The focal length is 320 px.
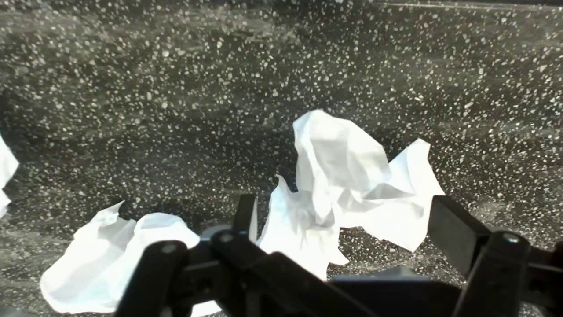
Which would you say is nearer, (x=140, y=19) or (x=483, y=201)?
(x=140, y=19)

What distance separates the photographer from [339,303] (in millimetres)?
75

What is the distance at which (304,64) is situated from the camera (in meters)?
0.189

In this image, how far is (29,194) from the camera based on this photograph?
0.775 feet

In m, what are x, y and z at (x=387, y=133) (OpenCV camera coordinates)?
(0.070, -0.018, 0.215)

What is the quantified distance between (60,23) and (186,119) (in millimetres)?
81

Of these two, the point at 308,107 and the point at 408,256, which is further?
the point at 408,256

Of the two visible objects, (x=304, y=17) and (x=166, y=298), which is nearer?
(x=166, y=298)

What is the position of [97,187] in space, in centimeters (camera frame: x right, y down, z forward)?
(-13.5, 1.9, 23.4)

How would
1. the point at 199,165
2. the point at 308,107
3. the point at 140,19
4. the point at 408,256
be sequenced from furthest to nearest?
the point at 408,256 → the point at 199,165 → the point at 308,107 → the point at 140,19

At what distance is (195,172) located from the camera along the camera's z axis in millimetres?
230

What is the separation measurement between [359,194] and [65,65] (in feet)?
0.613

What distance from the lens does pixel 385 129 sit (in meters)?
0.214

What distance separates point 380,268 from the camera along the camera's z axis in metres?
0.293

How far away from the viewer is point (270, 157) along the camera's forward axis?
0.224 metres

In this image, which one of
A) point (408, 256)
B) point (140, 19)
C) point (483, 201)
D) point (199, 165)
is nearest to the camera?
point (140, 19)

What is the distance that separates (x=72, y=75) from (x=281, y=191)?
5.84 inches

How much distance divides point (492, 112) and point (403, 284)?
0.546 ft

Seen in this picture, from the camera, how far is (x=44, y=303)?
0.309m

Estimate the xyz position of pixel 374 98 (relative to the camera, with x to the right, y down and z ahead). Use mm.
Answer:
(57, -39, 202)

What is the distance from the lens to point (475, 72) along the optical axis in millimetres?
194

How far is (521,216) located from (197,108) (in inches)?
10.47

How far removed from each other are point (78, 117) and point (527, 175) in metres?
0.314
